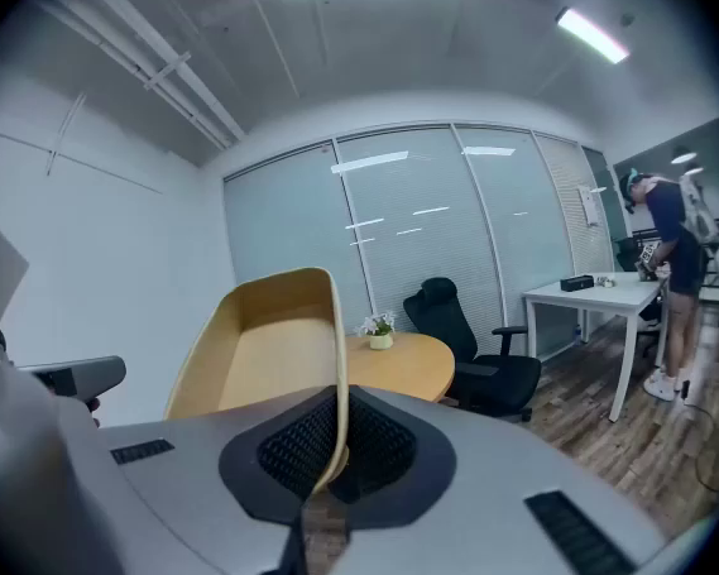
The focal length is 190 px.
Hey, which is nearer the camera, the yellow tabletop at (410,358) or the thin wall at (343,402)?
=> thin wall
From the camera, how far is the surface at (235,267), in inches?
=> 45.3
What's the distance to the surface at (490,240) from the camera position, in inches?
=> 45.3
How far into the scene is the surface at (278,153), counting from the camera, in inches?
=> 42.3
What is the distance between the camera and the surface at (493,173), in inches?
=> 44.0
